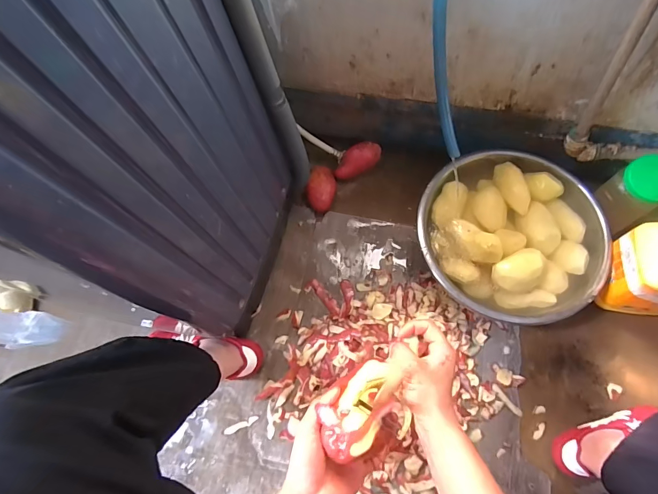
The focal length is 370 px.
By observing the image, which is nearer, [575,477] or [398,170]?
[575,477]

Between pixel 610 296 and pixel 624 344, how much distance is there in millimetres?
132

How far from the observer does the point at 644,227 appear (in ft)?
2.057

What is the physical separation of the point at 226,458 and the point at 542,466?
61.1cm

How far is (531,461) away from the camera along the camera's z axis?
683 millimetres

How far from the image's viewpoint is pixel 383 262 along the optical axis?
0.865 metres

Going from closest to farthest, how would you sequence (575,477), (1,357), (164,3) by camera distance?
1. (164,3)
2. (575,477)
3. (1,357)

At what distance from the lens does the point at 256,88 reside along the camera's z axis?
23.33 inches

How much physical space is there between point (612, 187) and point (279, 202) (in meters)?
0.689

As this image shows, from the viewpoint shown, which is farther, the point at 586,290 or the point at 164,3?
the point at 586,290

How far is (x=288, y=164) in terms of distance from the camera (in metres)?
0.768

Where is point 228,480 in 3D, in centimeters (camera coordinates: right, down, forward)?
(-18.7, 44.6, 74.3)

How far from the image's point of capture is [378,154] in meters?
0.914

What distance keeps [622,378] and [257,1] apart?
966 millimetres

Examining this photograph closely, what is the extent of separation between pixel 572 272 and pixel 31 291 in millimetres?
1145

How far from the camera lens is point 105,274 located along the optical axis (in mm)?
444

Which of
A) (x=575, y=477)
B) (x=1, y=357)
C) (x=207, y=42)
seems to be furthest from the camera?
(x=1, y=357)

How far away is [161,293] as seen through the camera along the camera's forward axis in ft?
1.751

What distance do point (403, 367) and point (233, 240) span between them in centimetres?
35.8

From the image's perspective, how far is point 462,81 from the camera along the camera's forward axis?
698 millimetres

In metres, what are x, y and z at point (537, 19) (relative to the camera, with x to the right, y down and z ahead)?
(0.327, -0.357, 0.552)

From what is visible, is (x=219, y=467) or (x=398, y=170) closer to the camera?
(x=219, y=467)

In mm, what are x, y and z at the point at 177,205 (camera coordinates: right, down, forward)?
(-179, -50, 474)
